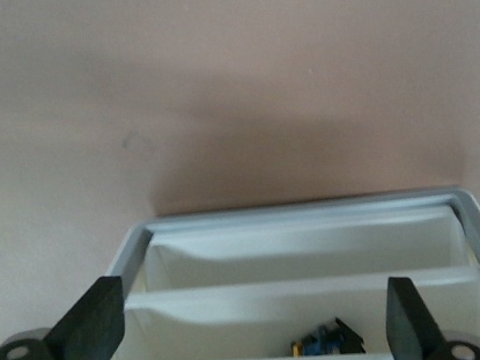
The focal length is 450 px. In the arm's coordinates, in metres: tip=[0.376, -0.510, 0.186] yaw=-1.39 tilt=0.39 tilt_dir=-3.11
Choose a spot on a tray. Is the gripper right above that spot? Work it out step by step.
Tray: pixel (303, 250)
Spot straight below the gripper: (284, 98)
Offset right in the picture ≈ 0.015 m
Offset up in the picture ≈ -0.130 m
Picture right, in the arm's axes = (cos(yaw), sin(yaw)) = (cos(-1.39), sin(-1.39)) = (0.180, -0.984)
Picture up, in the arm's axes = (-sin(yaw), cos(yaw)) = (0.984, 0.180)
Move = offset right × picture right + offset up × picture up = 0.015 × (0.180, -0.984) + (-0.130) × (0.984, 0.180) = (-0.125, -0.038) m
Goal = tip + move = (0.376, -0.510) + (-0.125, -0.038) = (0.251, -0.548) m
Length of the move = √((-0.125)² + (-0.038)²) = 0.131 m
Lined up (within 0.02 m)? 0.131 ≥ 0.02, so no
